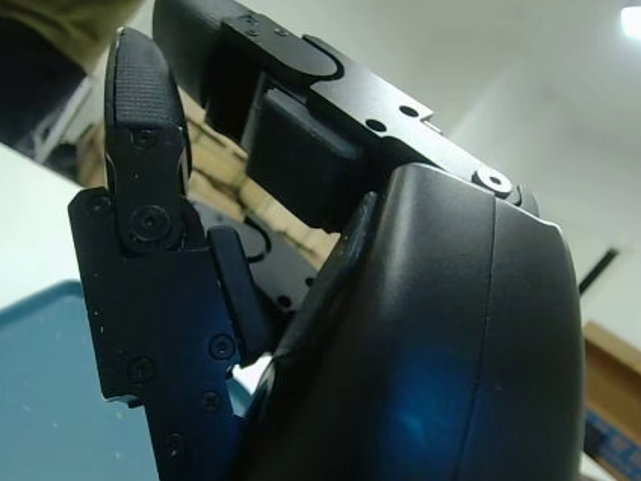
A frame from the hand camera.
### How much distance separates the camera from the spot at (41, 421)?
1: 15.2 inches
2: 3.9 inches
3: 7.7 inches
3

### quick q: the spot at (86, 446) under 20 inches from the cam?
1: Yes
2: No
1

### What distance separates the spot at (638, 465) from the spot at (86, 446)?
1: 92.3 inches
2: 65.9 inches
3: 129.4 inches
3

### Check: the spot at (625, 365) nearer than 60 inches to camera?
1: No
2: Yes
1

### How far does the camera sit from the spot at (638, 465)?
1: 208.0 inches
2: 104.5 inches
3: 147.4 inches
2

